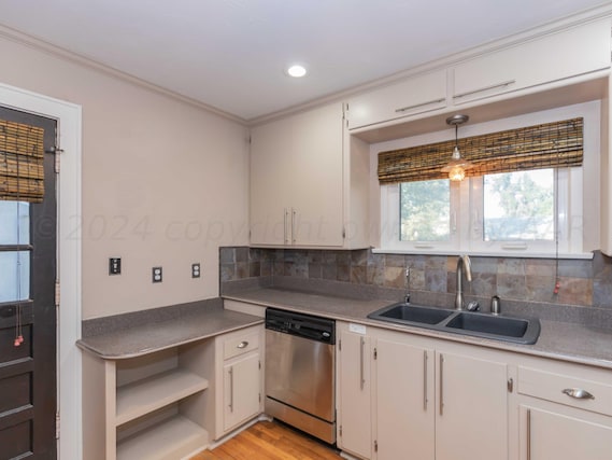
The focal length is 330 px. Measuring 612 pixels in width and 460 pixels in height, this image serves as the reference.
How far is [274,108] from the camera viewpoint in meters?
2.80

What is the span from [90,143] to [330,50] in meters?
1.60

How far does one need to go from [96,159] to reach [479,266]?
2612 millimetres

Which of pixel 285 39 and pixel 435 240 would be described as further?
pixel 435 240

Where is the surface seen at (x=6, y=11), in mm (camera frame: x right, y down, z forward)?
(-1454, -1062, 1628)

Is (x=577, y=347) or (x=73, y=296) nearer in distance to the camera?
(x=577, y=347)

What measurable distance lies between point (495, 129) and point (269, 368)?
235cm

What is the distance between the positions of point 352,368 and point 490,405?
79cm

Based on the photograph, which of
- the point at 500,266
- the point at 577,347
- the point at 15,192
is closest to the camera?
the point at 577,347

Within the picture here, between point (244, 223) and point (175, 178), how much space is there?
2.60ft

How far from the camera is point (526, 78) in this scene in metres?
1.77

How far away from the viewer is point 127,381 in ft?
7.49

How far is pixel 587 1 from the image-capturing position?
5.00 feet

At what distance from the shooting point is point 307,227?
8.98 ft

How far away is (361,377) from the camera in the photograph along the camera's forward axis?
2.07 meters

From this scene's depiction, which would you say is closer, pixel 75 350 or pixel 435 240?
pixel 75 350

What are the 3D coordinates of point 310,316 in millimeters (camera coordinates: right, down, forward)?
(31, 605, 2324)

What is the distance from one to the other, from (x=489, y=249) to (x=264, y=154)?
2.00 meters

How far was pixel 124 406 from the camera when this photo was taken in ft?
6.49

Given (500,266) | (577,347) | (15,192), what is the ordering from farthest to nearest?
(500,266) → (15,192) → (577,347)

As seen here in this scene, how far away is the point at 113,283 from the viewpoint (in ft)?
7.29

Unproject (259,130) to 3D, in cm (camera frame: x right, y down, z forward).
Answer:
(-43, -92, 308)

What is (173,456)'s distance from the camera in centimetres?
211
